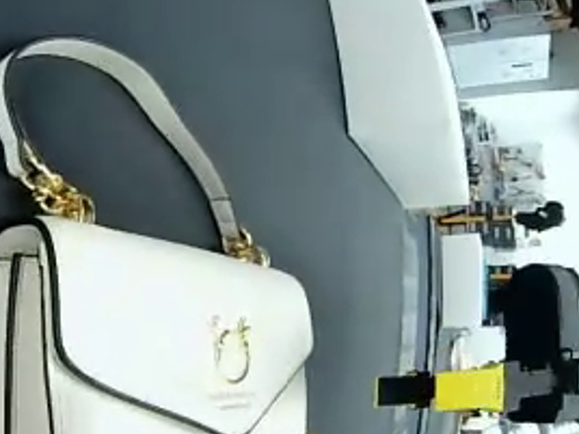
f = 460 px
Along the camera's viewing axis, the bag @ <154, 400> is 0.16 m out.
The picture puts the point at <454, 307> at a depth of 1.63 m.
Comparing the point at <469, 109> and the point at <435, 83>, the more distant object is the point at <469, 109>.
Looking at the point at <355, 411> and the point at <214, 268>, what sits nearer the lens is the point at <214, 268>.
